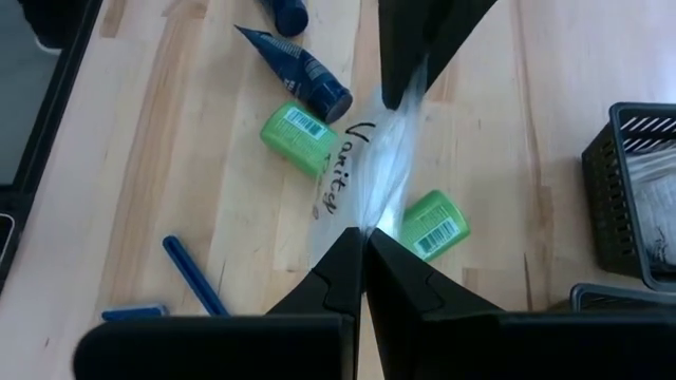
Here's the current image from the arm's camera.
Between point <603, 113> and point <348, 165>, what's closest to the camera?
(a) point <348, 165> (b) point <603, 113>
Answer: (a) point <348, 165>
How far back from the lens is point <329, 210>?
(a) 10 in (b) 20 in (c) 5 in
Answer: (c) 5 in
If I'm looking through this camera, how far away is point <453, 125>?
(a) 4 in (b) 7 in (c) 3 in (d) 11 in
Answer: (d) 11 in
